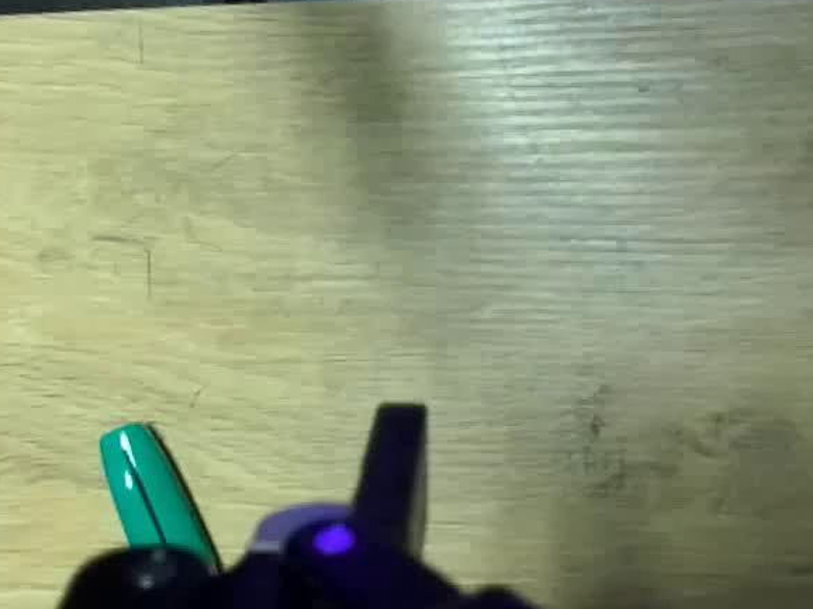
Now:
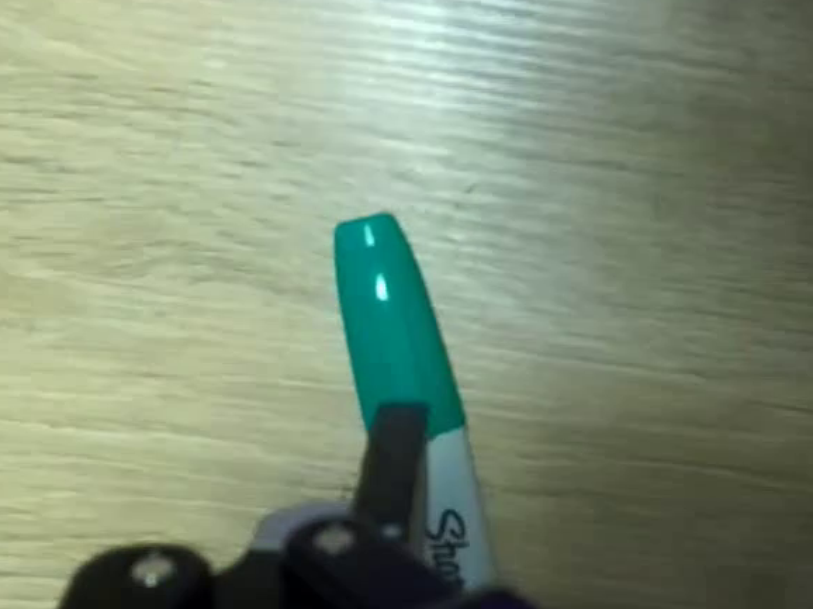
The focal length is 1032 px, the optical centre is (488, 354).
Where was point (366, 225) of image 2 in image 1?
[121, 430]
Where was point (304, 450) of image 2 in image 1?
hidden
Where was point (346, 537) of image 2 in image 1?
on the gripper
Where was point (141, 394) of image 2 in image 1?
[10, 565]
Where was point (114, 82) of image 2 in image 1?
out of view
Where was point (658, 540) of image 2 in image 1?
out of view
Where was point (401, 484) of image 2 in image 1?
on the gripper
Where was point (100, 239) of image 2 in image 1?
out of view
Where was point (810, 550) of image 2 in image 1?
out of view
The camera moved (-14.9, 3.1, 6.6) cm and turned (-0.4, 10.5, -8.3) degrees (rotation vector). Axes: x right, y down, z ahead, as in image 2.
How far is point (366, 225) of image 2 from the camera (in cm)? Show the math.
In image 1: (121, 430)
Lens distortion: small
With the camera's turn undone = (121, 430) rotated by (0.4, -10.5, 8.3) degrees = (-116, 356)
Parallax in x = -116 - 366 = -482 px
Pixels from centre = -116 - 488 = -604 px
Depth = (focal length * move right - pixels from centre * move ahead) / parallax = (1032 * (-14.9) - (-604) * 6.6) / (-482) = (-15376.8 - (-3986.4)) / (-482) = -11390.4 / (-482) = 23.6 cm
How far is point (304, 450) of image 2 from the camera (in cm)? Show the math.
In image 1: hidden, so can't triangulate
Depth by eye ~ 25.0 cm
